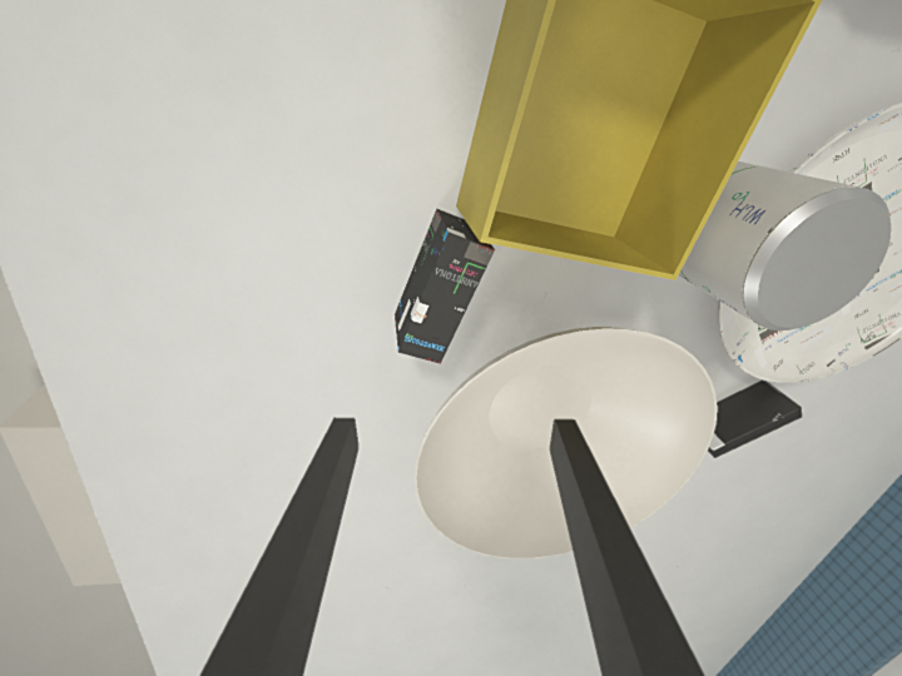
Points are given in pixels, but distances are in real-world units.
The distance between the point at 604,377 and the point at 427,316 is 17.9 cm.
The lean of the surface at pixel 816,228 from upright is 90°.
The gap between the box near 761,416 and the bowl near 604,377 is 4.0 cm.
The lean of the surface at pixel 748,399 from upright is 0°.
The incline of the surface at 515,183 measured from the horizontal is 0°.
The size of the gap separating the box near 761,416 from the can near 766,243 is 16.5 cm.
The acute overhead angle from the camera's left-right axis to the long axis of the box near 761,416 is 28°.
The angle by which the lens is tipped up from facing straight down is 32°.
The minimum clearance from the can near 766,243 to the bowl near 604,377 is 3.6 cm.
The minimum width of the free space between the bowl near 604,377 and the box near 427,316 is 1.9 cm.
